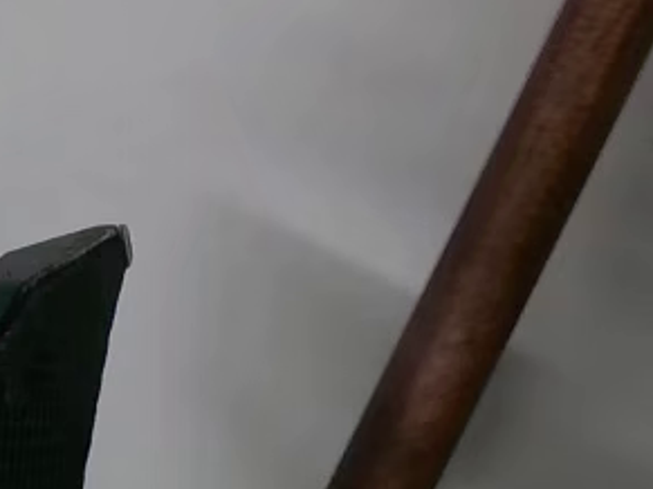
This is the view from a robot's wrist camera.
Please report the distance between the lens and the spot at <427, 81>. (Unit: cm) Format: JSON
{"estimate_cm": 14.6}
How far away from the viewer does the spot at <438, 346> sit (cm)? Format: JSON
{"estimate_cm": 8.9}
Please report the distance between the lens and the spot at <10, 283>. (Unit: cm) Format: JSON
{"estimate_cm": 7.7}
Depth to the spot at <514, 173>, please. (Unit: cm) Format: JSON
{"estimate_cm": 9.5}
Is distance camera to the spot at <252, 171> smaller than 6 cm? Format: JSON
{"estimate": false}
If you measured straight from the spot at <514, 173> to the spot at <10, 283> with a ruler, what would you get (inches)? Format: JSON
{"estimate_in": 2.0}
